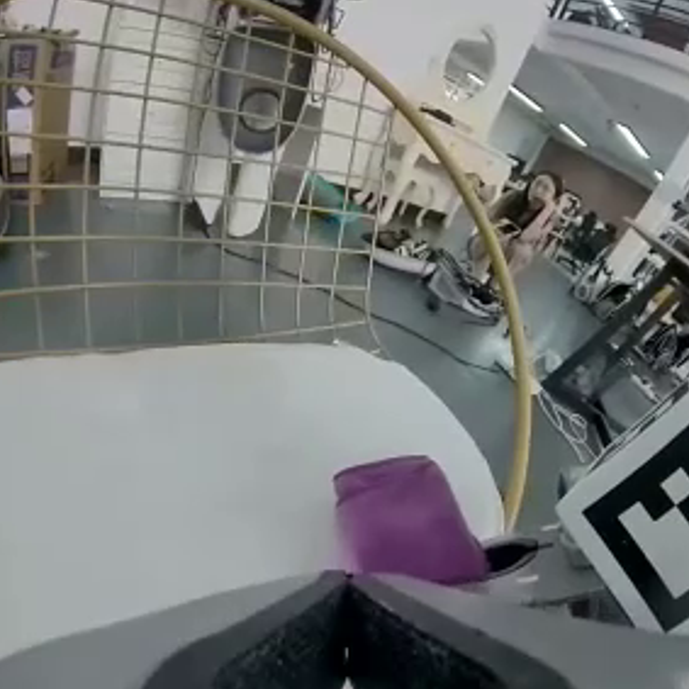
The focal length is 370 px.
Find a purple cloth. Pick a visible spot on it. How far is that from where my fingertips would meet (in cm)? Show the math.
Where the fingertips would meet: pixel (363, 563), depth ≈ 11.0 cm
Purple cloth: pixel (400, 519), depth ≈ 20.0 cm
Ahead = object depth - fingertip depth = 20.0 - 11.0 = 9.0 cm
Right of the fingertips ≈ 2.7 cm
Down from the fingertips ≈ 1.7 cm
Total distance = √(ahead² + right² + down²) = √(9.0² + 2.7² + 1.7²) = 9.5 cm
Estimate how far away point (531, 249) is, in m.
1.86
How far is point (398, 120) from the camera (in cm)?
206.2
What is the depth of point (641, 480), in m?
0.10
